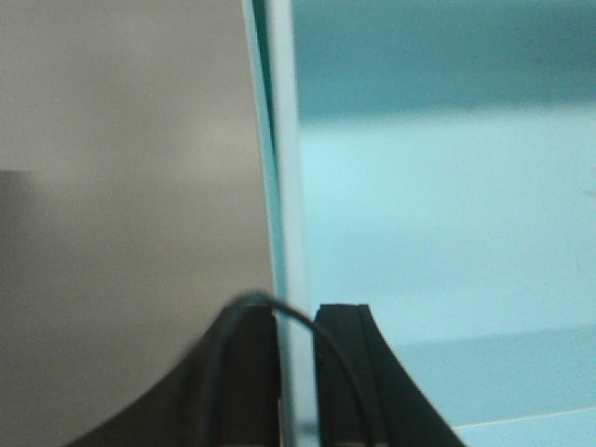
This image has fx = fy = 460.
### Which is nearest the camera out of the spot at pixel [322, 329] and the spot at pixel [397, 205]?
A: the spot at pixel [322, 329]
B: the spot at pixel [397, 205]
A

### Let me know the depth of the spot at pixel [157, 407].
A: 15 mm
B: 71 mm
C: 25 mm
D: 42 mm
B

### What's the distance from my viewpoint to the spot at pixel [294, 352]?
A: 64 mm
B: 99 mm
B

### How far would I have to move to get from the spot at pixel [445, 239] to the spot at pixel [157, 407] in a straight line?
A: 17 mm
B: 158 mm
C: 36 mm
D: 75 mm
B

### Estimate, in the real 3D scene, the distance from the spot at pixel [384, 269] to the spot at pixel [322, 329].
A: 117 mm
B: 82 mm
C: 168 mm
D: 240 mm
A

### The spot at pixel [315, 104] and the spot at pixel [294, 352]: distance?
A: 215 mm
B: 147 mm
B

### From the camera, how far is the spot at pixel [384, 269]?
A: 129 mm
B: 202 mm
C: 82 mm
B

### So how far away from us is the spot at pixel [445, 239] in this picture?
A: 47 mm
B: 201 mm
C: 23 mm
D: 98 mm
B

